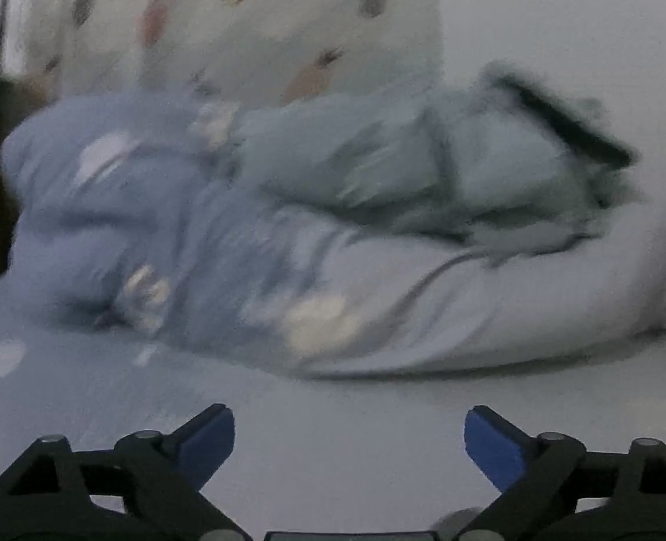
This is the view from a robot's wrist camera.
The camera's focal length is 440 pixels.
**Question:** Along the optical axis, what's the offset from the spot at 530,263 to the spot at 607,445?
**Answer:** -129 millimetres

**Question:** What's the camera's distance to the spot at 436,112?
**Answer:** 612 millimetres

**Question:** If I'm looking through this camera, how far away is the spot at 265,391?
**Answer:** 499 millimetres

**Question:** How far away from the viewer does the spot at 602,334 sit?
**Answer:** 574 millimetres

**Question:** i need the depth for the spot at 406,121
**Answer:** 593 millimetres

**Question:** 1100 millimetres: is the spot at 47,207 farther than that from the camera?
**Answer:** no

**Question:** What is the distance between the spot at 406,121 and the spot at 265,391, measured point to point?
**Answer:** 410 millimetres

